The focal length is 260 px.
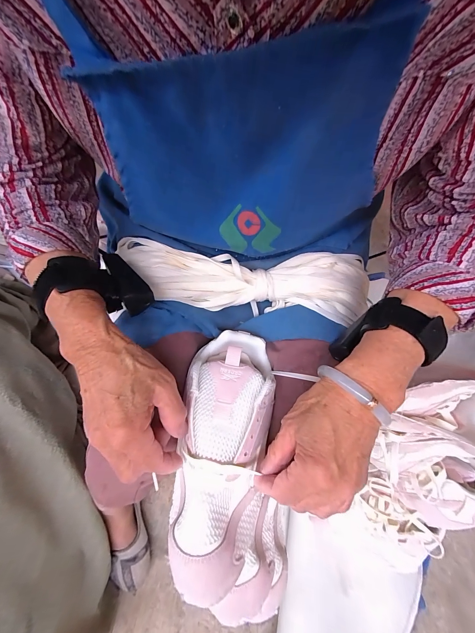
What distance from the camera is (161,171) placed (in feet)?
0.755

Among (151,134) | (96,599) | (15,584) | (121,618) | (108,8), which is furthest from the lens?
(121,618)

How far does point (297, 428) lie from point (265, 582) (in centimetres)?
15.2

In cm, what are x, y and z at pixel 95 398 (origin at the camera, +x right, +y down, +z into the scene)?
(-10.9, 6.4, 20.2)

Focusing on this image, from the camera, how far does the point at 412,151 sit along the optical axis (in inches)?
8.09

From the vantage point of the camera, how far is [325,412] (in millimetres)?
197

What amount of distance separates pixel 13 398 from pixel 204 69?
17.61 inches

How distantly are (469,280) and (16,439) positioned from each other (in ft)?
1.881

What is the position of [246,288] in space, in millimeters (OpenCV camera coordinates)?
(11, -35, 327)

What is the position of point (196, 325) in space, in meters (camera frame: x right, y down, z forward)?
(-0.052, 0.012, 0.333)

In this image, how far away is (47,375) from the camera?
0.424 m

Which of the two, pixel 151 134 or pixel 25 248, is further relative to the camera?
pixel 25 248

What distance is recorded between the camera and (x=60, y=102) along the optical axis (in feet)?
0.631

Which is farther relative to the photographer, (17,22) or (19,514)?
(19,514)

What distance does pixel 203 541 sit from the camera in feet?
0.661

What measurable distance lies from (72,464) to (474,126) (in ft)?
2.002

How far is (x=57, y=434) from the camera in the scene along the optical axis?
1.343 feet

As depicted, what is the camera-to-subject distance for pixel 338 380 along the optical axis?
20.6 centimetres

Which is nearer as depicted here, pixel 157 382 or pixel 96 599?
pixel 157 382

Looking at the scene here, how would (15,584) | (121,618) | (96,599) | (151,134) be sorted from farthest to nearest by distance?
(121,618) > (96,599) > (15,584) > (151,134)

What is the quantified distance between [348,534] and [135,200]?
57.8cm

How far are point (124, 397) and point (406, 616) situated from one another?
711 mm

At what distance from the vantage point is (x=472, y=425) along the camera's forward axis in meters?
0.312
